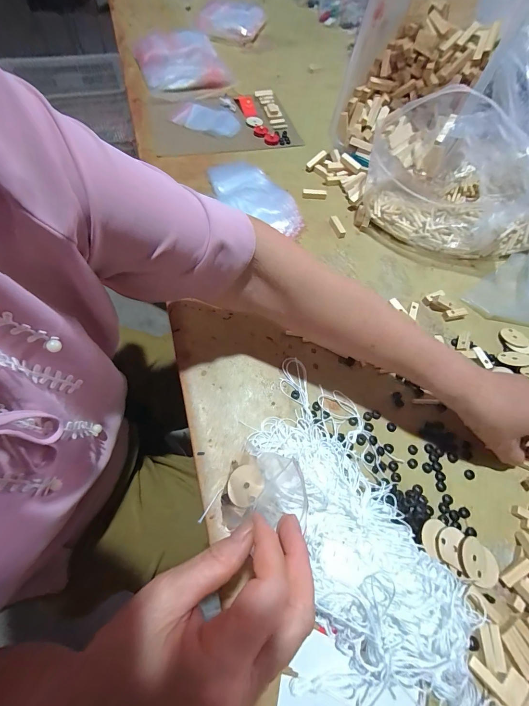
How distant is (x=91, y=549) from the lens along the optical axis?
1.174 ft

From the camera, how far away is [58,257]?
8.02 inches

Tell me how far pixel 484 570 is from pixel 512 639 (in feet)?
0.16

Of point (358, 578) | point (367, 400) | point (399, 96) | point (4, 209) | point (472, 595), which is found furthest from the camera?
point (399, 96)

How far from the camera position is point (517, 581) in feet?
0.89

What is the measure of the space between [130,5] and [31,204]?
1.14 m

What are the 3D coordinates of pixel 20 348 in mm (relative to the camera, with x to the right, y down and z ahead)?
(-181, -3, 219)

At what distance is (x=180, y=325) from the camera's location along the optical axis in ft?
1.26

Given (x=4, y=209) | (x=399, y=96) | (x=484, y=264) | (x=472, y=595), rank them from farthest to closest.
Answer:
(x=399, y=96) → (x=484, y=264) → (x=472, y=595) → (x=4, y=209)

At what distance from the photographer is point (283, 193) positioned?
0.51 meters

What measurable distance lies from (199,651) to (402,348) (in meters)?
0.25

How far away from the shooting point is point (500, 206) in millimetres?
434

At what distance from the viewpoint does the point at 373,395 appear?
1.208 ft

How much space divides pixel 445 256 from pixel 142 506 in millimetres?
585

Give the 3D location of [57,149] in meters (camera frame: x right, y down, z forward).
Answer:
(-0.119, -0.117, 0.173)

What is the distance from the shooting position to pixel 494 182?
0.52 metres

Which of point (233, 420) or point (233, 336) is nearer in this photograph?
point (233, 420)

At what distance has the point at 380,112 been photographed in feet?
1.77

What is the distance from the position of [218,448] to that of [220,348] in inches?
4.90

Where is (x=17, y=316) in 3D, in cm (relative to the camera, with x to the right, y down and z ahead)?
(-16.7, -2.4, 20.0)

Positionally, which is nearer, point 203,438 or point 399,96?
point 203,438

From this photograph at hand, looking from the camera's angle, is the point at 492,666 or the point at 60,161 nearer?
the point at 60,161
